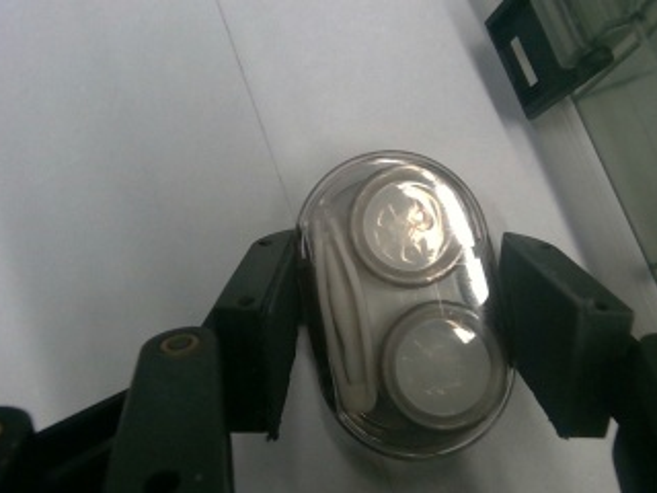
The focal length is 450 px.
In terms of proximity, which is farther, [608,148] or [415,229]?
[608,148]

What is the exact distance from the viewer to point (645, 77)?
0.277 feet

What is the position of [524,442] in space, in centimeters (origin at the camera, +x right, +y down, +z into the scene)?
(4.6, 4.6, 10.2)

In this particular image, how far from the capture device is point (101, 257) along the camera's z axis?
115mm

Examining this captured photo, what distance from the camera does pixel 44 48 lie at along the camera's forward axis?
12.4 cm

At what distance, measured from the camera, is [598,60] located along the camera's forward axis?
0.084 m

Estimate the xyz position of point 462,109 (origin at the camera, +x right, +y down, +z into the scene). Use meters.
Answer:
(0.035, -0.035, 0.113)

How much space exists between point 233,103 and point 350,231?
0.188 feet

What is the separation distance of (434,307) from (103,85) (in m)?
0.104

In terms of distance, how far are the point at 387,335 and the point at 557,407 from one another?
3.0 centimetres

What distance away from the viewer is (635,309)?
0.340 ft

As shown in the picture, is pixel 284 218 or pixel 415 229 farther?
pixel 284 218

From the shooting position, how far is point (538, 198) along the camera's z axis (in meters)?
0.109

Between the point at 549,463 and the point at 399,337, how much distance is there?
0.057 m

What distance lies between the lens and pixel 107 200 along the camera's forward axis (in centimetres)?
11.7

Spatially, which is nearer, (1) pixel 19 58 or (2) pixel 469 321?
(2) pixel 469 321

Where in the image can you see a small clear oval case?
(403,305)

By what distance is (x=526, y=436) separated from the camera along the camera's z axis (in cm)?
10.2
